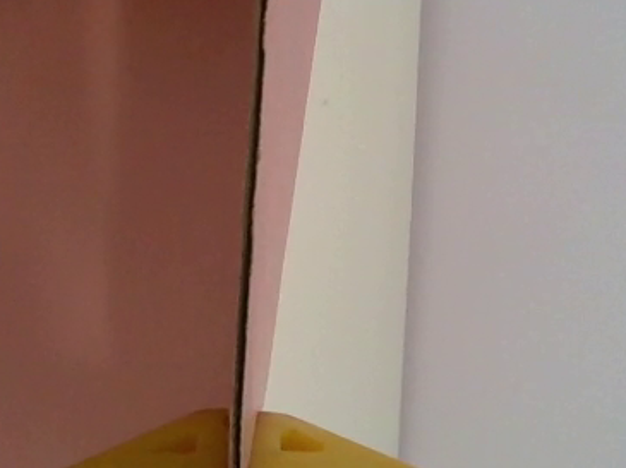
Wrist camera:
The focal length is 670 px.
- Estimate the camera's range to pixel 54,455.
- The camera is 16 centimetres from pixel 54,455.
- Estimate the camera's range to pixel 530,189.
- The camera is 52 centimetres from pixel 530,189.
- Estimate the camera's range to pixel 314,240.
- The camera is 36 centimetres from pixel 314,240.
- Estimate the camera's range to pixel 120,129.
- The camera is 16 centimetres from pixel 120,129.
